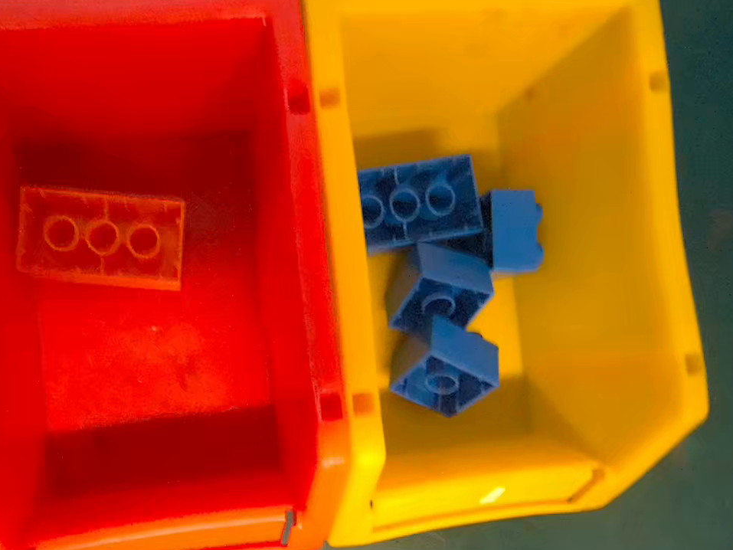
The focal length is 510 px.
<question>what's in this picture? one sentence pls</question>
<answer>Two plastic bins side by side seen from above, a red one with a single red or orange toy brick and a yellow one with several blue toy bricks.</answer>
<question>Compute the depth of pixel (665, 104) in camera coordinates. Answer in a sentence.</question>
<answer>It's roughly 198mm from the lens.</answer>
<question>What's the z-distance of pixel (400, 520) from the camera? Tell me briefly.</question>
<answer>About 188mm.</answer>
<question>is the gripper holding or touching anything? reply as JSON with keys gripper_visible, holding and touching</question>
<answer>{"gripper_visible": false, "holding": null, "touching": null}</answer>
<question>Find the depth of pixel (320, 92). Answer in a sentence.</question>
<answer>It's about 157mm away.</answer>
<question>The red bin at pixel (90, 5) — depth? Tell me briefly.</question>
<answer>140mm or so.</answer>
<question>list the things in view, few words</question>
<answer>red bin, yellow bin, red/orange brick, blue bricks</answer>
